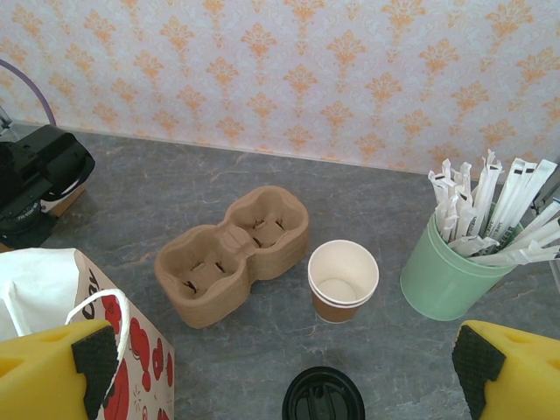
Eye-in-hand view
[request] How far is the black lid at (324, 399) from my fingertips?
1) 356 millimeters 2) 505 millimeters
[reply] 1) 356 millimeters
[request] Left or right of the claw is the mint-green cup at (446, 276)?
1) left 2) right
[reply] 2) right
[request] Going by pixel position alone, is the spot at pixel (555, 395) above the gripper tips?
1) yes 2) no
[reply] 2) no
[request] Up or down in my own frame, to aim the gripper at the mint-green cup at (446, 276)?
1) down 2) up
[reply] 1) down
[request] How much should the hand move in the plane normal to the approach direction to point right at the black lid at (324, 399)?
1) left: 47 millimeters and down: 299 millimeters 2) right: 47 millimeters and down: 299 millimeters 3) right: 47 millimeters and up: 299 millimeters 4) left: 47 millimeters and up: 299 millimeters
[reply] 2) right: 47 millimeters and down: 299 millimeters
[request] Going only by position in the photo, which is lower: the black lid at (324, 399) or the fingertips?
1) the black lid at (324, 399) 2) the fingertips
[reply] 1) the black lid at (324, 399)
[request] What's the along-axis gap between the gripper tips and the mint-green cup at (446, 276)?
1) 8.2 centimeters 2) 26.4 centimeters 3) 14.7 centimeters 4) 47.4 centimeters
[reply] 2) 26.4 centimeters
